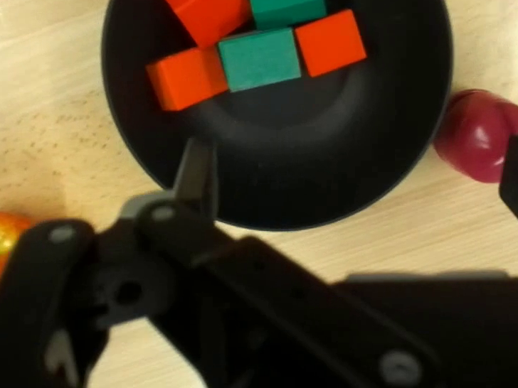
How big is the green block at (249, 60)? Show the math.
True size ≈ 3.9 cm
Opposite edges: (223, 66), (296, 51)
Size in the image = √((296 - 223)² + (66 - 51)²) = 75 px
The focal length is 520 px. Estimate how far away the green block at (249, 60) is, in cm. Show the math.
Depth = focal length · true size / size in the image = 520 · 3.9 / 75 = 27.0 cm
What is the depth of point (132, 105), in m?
0.26
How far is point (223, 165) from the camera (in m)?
0.31
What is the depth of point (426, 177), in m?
0.34
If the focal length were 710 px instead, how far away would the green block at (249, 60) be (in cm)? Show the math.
Depth = focal length · true size / size in the image = 710 · 3.9 / 75 = 36.9 cm
